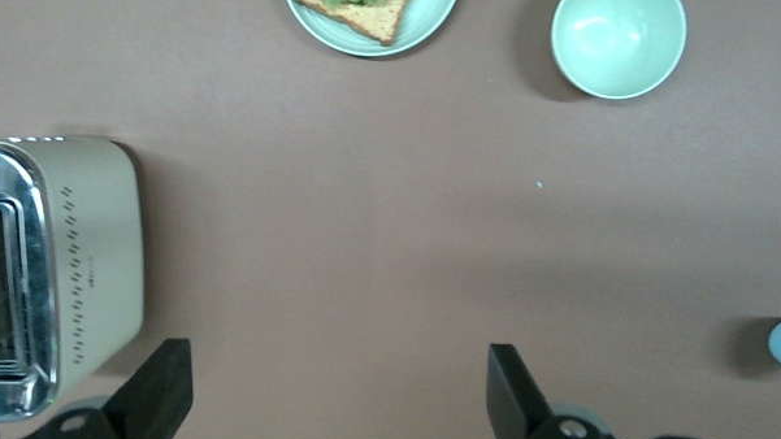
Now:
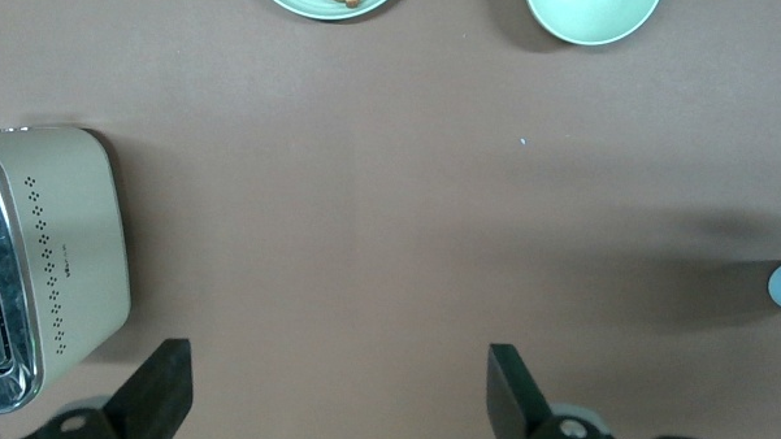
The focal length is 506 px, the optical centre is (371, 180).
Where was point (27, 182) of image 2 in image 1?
[64, 192]
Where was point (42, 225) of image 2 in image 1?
[73, 234]
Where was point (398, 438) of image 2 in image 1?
out of view
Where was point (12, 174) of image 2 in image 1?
[51, 183]
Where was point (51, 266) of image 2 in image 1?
[77, 276]
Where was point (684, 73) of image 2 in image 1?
[695, 131]
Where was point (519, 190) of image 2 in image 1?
[532, 231]
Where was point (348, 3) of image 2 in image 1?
[383, 41]
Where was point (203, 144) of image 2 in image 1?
[229, 165]
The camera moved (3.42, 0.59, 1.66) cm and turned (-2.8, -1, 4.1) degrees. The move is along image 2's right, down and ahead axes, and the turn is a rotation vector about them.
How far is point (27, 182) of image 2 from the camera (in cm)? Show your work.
Same point in image 1: (64, 192)
Lens distortion: small
Without the rotation = (64, 192) rotated by (2.8, 1, -4.1) degrees = (77, 189)
Disparity in x = 77 − 27 = 50 px
Pixels from centre = 77 − 371 = -294 px
Depth = (focal length × move right − pixels from centre × move ahead) / disparity = (506 × 3.42 − (-294) × 1.66) / 50 = (1730.52 − (-488.04)) / 50 = 2218.56 / 50 = 44.4 cm
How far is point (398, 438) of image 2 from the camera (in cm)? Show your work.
Same point in image 1: out of view, so can't triangulate
Depth by eye ≈ 61.5 cm
